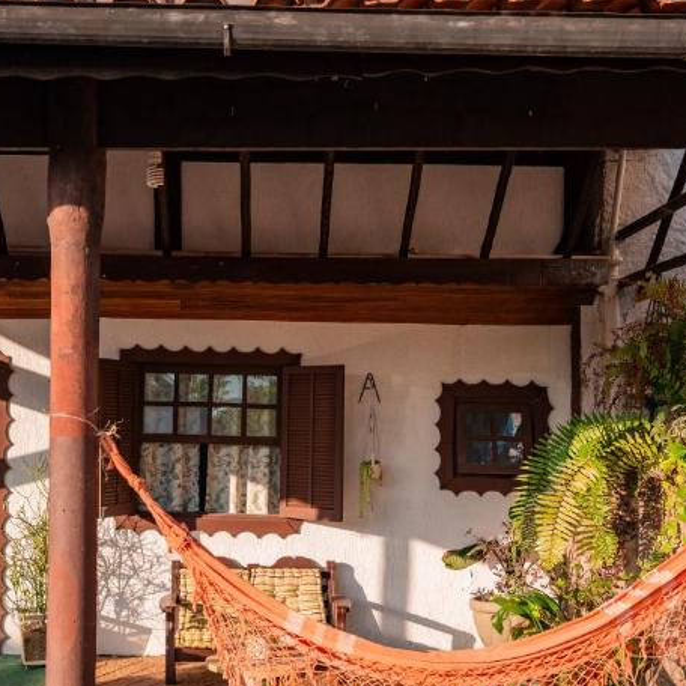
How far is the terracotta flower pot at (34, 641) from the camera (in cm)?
608.2
